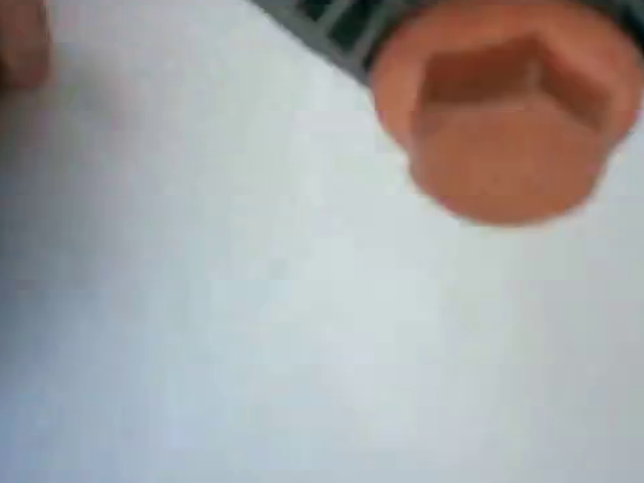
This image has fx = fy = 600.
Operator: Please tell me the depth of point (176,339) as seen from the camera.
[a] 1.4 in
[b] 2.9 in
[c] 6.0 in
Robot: [c] 6.0 in
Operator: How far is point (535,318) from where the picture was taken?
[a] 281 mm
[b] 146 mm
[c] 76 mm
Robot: [b] 146 mm
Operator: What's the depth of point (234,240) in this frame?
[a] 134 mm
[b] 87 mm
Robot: [a] 134 mm
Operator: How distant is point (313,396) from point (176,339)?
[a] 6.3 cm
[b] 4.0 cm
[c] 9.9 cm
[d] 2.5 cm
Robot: [b] 4.0 cm
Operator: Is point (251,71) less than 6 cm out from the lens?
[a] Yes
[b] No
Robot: [b] No
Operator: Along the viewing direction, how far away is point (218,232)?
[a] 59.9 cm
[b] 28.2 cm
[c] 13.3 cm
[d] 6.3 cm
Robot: [c] 13.3 cm
